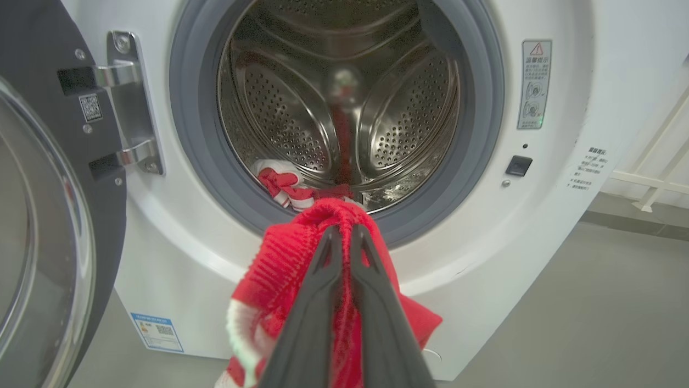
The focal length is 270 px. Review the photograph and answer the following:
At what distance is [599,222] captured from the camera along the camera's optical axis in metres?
1.10

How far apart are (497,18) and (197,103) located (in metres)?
0.27

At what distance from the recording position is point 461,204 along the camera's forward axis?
0.31 m

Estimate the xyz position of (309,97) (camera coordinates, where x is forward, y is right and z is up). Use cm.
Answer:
(57.0, -7.4, 20.5)

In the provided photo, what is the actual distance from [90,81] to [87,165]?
66mm

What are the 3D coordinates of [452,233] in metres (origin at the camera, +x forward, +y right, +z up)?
(0.334, 0.133, -0.050)

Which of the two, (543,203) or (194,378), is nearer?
(543,203)

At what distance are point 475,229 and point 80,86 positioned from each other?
403 mm

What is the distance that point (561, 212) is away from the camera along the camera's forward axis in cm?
29.1

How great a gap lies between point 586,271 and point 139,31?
3.938 ft

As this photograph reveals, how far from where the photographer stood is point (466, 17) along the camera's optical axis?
0.676ft

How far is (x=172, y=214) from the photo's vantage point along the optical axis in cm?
32.2

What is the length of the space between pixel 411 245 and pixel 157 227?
1.020ft

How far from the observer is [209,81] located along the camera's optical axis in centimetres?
25.6

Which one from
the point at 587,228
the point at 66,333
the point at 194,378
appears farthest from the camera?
the point at 587,228

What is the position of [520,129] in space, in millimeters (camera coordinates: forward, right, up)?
(259, 172, 63)

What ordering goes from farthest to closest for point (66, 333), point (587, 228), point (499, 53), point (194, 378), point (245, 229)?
point (587, 228) → point (194, 378) → point (245, 229) → point (499, 53) → point (66, 333)

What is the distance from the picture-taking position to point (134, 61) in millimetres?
223

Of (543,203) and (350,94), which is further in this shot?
(350,94)

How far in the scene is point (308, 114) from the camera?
58.9 centimetres

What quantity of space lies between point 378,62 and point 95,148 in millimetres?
450

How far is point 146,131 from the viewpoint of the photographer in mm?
258
